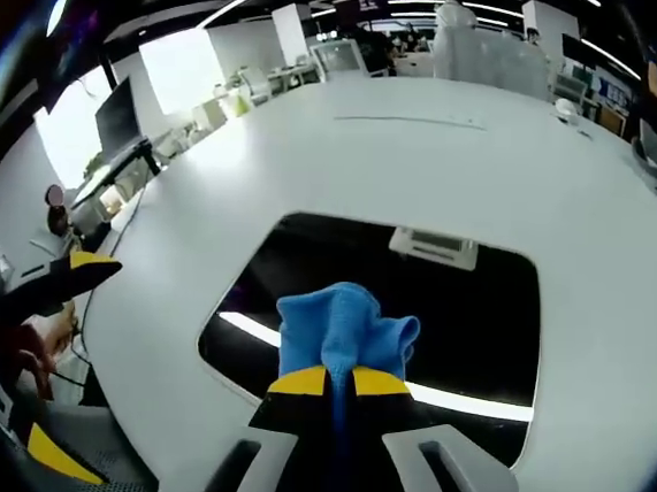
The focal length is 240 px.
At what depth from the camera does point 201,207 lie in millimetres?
306

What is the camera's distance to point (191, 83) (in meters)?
3.611

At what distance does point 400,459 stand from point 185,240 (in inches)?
11.60

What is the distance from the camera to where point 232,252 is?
0.730 ft

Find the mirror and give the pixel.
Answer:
[463, 312]

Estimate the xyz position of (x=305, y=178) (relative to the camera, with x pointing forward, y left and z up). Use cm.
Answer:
(29.0, 2.8, 8.3)

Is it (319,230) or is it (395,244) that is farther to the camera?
(319,230)

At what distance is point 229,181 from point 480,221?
1.096 feet

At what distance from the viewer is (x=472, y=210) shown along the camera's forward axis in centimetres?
19.7

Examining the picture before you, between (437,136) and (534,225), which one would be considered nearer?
(534,225)

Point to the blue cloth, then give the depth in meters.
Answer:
[345,329], 0.114 meters

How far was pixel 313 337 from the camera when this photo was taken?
0.122 metres

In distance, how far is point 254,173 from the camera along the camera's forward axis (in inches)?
13.33

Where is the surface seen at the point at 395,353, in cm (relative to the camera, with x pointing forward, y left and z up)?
(10.5, -3.2, -5.1)

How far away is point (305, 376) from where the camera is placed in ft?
0.296

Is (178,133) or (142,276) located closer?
(142,276)

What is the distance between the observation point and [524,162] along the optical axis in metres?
0.243

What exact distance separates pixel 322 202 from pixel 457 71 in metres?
0.946

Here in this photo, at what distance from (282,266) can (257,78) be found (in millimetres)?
3836
